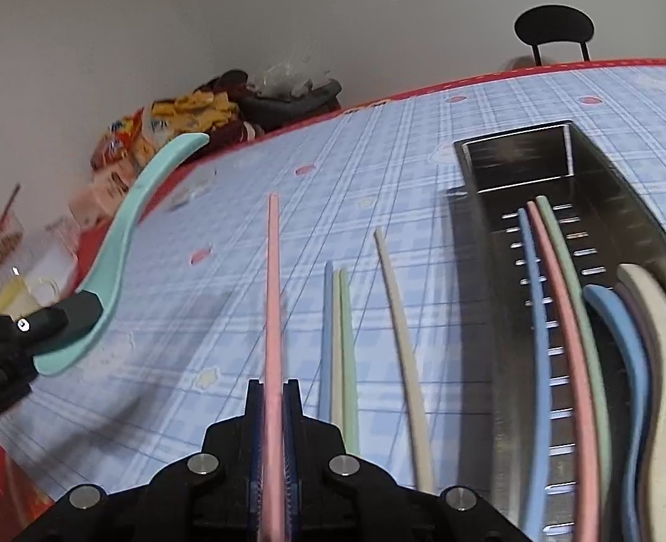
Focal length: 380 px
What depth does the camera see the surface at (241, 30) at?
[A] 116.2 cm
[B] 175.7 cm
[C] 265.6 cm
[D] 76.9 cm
A

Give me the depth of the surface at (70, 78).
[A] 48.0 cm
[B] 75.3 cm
B

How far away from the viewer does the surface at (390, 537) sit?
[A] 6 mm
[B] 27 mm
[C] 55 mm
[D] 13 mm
C

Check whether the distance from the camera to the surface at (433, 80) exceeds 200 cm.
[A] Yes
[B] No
B

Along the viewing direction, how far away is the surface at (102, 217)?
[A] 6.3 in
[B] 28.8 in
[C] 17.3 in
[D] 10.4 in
B

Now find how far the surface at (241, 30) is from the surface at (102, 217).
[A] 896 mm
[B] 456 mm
A

